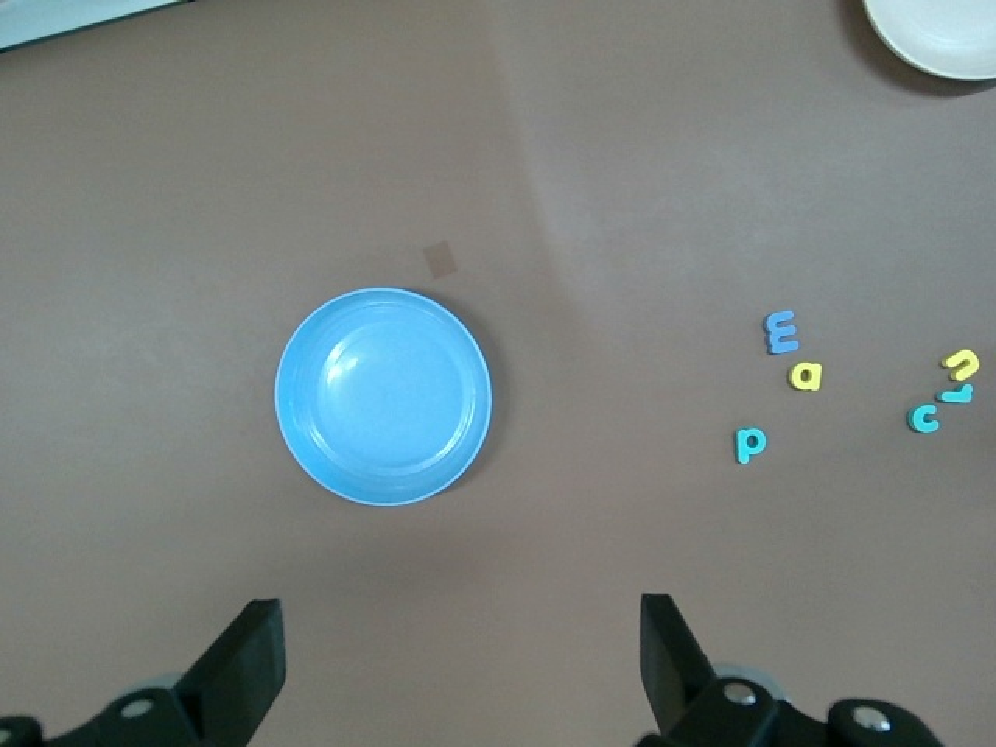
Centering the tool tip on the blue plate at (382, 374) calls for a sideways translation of 10.3 centimeters left.
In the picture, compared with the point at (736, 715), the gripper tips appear higher.
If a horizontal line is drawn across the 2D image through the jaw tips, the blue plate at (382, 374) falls above it.
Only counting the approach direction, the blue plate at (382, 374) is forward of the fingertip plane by 40.2 centimeters.
